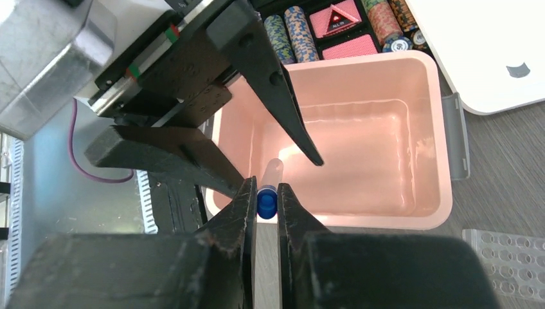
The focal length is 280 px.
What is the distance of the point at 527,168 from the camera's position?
15.52 inches

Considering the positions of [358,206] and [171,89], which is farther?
[358,206]

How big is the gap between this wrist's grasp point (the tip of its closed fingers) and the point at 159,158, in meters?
0.061

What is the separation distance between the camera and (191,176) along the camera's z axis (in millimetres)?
172

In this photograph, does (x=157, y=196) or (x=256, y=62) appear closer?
(x=256, y=62)

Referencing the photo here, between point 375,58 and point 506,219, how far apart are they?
0.293m

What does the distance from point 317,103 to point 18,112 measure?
1.372ft

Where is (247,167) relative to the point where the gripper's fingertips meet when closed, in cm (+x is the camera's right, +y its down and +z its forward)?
(-4.3, 0.4, 32.6)

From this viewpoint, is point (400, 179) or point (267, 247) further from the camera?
point (267, 247)

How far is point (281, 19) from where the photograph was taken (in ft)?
1.813

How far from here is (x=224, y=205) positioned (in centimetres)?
37.9

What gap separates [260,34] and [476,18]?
1.617 ft

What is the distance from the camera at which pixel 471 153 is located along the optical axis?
420 millimetres

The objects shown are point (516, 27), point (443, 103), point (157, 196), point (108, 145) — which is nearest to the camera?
point (108, 145)

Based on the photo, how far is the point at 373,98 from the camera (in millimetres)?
434

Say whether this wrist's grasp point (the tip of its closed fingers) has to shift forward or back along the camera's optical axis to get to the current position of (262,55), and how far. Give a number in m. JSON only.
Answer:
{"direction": "back", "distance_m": 0.018}

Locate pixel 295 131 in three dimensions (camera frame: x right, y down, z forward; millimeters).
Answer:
(14, -15, 173)

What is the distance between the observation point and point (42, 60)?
0.073m

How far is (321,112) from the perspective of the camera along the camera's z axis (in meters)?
0.488

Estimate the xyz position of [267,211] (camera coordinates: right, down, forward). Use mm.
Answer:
(-3, 26, 129)

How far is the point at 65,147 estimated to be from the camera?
0.689 m

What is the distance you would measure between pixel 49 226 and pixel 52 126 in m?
0.264

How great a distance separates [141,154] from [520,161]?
498 millimetres

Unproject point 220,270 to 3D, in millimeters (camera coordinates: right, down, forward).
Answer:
(-9, 20, 48)

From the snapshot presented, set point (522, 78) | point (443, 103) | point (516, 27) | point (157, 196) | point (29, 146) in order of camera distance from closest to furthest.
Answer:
point (443, 103)
point (522, 78)
point (516, 27)
point (157, 196)
point (29, 146)

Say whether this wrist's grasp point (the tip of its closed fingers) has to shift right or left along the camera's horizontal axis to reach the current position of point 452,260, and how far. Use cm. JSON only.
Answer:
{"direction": "right", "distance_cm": 2.3}

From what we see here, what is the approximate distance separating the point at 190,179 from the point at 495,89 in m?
0.449
